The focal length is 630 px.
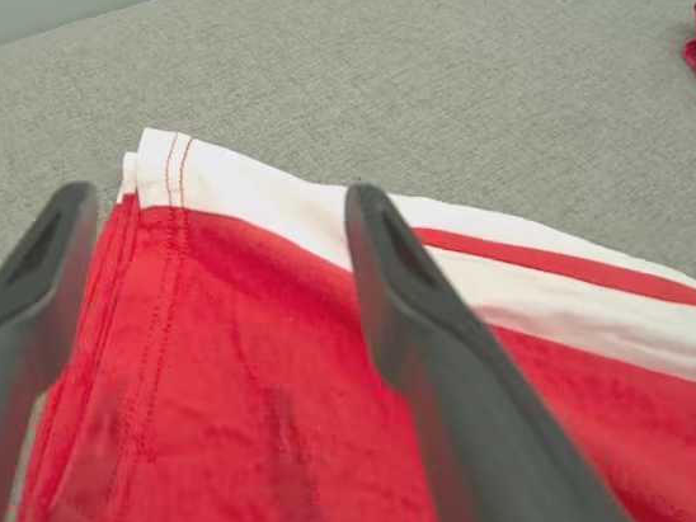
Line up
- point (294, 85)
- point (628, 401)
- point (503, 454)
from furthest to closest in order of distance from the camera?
point (294, 85), point (628, 401), point (503, 454)

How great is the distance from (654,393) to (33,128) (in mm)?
226

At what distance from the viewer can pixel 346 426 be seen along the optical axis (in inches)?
7.08

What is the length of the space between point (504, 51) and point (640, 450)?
0.188 meters

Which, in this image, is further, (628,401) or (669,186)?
(669,186)

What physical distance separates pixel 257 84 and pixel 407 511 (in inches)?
6.75

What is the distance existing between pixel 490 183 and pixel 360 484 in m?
0.133

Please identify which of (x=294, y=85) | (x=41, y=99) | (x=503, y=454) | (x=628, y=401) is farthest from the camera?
(x=294, y=85)

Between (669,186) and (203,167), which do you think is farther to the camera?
(669,186)

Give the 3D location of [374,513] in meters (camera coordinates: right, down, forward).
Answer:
(0.006, 0.063, 0.172)

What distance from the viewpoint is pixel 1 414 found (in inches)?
2.66

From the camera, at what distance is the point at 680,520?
7.25 inches

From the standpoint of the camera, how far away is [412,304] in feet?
0.270

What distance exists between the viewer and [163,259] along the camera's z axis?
0.194m

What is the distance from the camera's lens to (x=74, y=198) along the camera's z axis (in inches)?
3.51

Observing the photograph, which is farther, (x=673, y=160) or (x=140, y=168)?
(x=673, y=160)

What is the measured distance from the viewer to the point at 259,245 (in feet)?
0.621

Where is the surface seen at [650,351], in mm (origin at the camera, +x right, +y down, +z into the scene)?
(86, 25, 208)

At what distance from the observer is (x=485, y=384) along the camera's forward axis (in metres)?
0.075

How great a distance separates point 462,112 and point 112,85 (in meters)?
0.151

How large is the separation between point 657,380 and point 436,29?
183 millimetres

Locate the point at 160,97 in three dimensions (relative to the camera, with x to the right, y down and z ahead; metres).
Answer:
(-0.076, -0.068, 0.246)

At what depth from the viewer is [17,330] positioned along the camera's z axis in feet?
0.236
